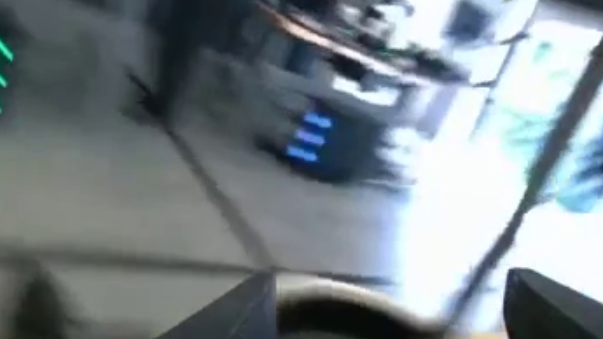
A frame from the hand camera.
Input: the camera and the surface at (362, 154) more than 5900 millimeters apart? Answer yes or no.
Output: No
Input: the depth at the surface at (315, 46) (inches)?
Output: 135 inches
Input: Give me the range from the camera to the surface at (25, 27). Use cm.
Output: 245 centimeters
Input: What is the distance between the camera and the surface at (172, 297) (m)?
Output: 1.81 meters
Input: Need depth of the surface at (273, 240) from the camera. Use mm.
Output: 2445 millimeters
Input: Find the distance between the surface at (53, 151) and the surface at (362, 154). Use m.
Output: 1.87 meters
